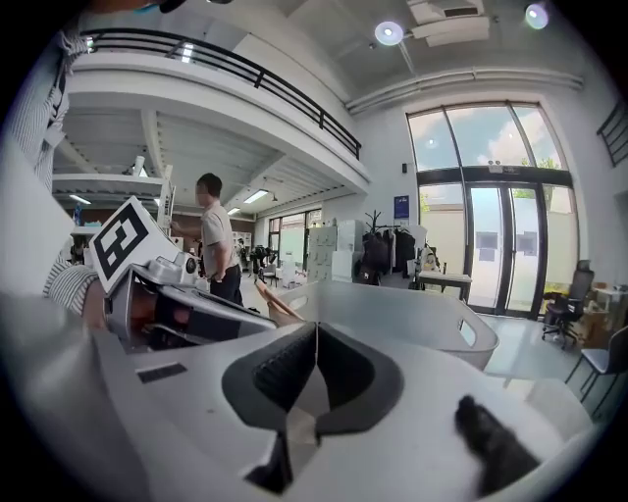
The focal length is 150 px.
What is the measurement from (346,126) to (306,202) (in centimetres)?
238.2

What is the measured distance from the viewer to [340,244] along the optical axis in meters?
3.199

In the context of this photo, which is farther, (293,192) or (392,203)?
(293,192)

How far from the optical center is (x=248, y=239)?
515.9 centimetres

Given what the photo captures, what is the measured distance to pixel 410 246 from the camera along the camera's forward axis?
237.5 centimetres

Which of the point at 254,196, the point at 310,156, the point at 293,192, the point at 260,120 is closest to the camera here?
the point at 260,120

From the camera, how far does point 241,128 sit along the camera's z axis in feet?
4.301

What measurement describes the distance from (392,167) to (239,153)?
3.056 m

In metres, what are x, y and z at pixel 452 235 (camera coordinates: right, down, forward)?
(2.556, -0.272, 2.213)

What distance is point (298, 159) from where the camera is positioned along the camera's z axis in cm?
203.4

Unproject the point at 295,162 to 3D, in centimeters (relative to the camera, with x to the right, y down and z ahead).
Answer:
(-40.8, -166.7, 254.6)

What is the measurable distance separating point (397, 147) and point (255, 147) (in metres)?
2.934

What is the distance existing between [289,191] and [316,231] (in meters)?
1.487

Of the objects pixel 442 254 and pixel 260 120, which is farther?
pixel 442 254

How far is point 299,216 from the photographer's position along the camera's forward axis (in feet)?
16.287

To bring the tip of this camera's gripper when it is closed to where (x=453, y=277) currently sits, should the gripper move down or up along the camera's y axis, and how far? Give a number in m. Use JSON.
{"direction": "down", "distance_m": 0.308}

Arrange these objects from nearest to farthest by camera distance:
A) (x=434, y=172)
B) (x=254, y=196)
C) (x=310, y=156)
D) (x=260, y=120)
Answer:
(x=260, y=120), (x=310, y=156), (x=434, y=172), (x=254, y=196)

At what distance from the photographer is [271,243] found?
17.109 ft

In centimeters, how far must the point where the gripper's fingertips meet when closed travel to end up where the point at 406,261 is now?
280.5

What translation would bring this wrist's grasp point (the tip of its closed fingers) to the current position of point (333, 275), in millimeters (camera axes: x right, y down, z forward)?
(352, 493, 3097)

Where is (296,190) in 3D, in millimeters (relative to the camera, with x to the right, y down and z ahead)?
(-578, -1673, 3965)

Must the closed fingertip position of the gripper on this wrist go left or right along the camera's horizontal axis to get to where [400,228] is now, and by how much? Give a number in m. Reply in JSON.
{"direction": "right", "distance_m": 1.566}

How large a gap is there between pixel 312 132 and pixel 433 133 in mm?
2845

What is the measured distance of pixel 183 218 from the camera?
174.36 inches

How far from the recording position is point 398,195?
271.2cm

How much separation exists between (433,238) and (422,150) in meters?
1.978

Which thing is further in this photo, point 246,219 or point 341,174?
point 246,219
